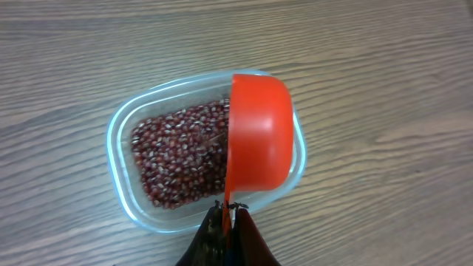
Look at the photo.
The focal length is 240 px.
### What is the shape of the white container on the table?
Rectangular with rounded corners

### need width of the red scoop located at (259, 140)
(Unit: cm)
2.9

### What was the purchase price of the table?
The price of the table cannot be determined from this photo.

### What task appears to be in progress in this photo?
Scooping small dark red pieces

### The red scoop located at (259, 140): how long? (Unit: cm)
5.5

